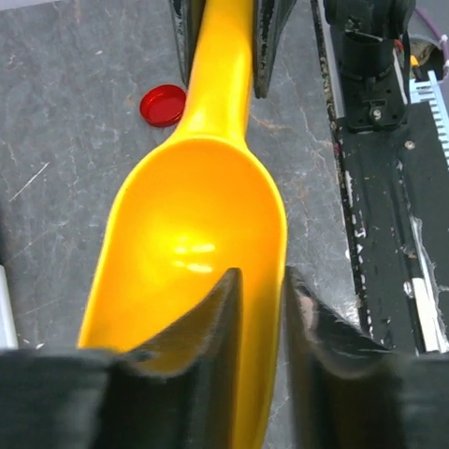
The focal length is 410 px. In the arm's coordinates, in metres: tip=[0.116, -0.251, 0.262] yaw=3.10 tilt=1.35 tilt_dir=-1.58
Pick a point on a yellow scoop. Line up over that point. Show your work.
Yellow scoop: at (197, 224)
Going straight down, the gripper lands at: (261, 276)
Gap right in the picture ≈ -0.021 m
Gap up in the picture ≈ 0.016 m
Picture right, in the arm's axes = (cos(yaw), sin(yaw)) = (cos(3.10), sin(3.10)) = (-0.999, 0.042)
Picture up, in the arm's axes = (-sin(yaw), cos(yaw)) = (-0.042, -0.999)
Move = gap right × picture right + gap up × picture up = -0.021 × (-0.999, 0.042) + 0.016 × (-0.042, -0.999) = (0.020, -0.017) m
New position = tip + move = (0.116, -0.251) + (0.020, -0.017) = (0.136, -0.268) m
Distance to move = √(0.020² + (-0.017)²) = 0.026 m
Already lined up (within 0.02 m)? 0.026 ≥ 0.02, so no
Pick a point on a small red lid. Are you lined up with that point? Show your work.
Small red lid: at (162, 105)
Going straight down, the gripper lands at: (261, 276)
Gap right in the picture ≈ -0.175 m
Gap up in the picture ≈ 0.334 m
Picture right, in the arm's axes = (cos(yaw), sin(yaw)) = (cos(3.10), sin(3.10)) = (-0.999, 0.042)
Picture up, in the arm's axes = (-sin(yaw), cos(yaw)) = (-0.042, -0.999)
Move = gap right × picture right + gap up × picture up = -0.175 × (-0.999, 0.042) + 0.334 × (-0.042, -0.999) = (0.161, -0.341) m
New position = tip + move = (0.116, -0.251) + (0.161, -0.341) = (0.277, -0.592) m
Distance to move = √(0.161² + (-0.341)²) = 0.377 m
Lined up (within 0.02 m)? 0.377 ≥ 0.02, so no
